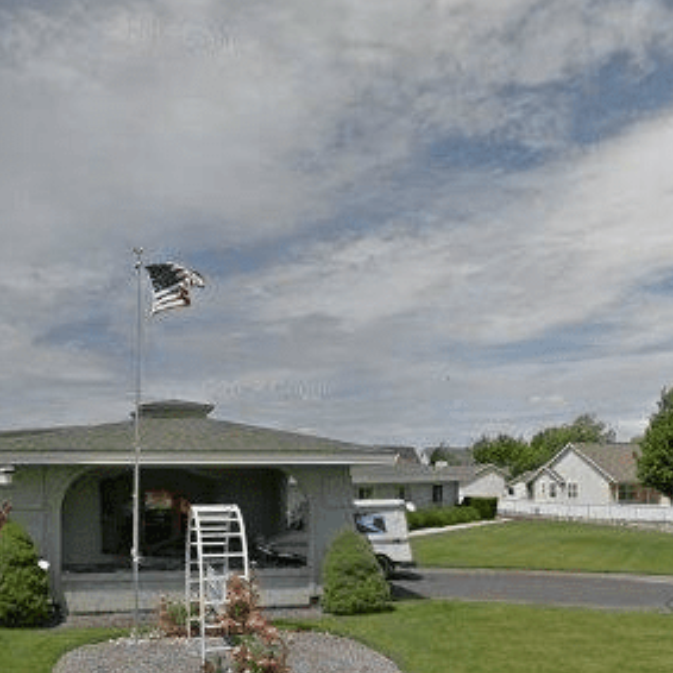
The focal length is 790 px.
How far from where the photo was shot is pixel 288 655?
35.6 ft

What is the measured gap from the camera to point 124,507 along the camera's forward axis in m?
17.8

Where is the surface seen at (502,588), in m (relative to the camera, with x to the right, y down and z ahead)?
(4.51, 7.00, 21.44)

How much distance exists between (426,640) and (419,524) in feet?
98.2

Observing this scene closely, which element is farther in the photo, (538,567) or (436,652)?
(538,567)

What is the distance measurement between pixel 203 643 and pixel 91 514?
8.41m

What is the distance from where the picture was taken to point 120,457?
14219mm

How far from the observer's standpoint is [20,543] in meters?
13.3

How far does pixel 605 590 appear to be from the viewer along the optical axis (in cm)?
2125

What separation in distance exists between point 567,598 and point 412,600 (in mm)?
4593

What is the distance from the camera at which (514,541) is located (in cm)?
3554

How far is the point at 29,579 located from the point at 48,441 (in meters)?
3.37

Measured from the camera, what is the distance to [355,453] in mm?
16111

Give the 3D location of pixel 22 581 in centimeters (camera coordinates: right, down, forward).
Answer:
(-552, 431, 1285)

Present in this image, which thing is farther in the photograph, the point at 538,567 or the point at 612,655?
the point at 538,567

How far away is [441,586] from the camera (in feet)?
71.0

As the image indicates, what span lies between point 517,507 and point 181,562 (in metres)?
41.7

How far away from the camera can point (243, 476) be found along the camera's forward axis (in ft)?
63.7

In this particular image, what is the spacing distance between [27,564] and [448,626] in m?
7.64

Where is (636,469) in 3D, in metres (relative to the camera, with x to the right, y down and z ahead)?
(18.67, 8.87, 51.88)
